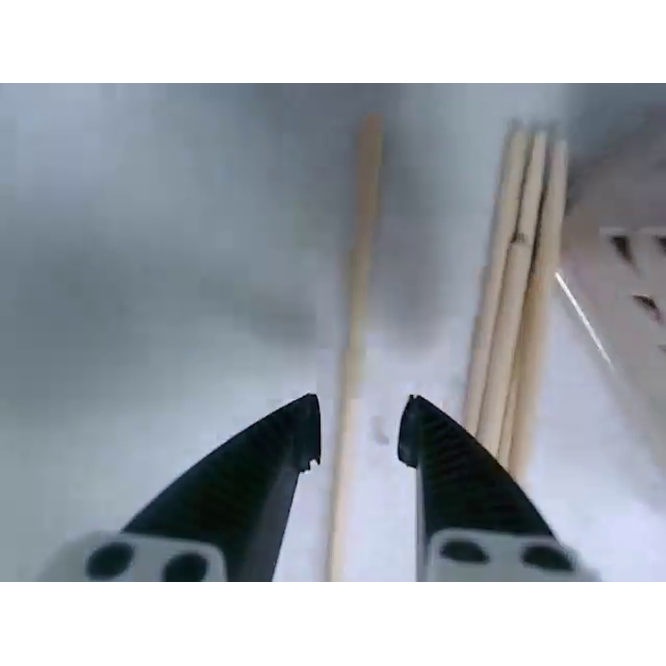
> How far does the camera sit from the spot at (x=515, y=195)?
146 millimeters.
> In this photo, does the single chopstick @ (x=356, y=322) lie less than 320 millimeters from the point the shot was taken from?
Yes.
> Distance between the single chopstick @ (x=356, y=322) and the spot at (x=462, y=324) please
35 millimeters.
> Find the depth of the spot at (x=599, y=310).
151 millimeters.
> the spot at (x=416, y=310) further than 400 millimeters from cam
No.
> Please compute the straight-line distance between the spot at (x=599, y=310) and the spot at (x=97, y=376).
162 millimeters.
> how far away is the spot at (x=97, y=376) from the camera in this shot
149 millimeters.
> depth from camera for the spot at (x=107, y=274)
143 millimeters.
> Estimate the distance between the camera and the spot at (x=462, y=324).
155 millimeters.
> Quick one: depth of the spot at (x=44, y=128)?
132 millimeters.
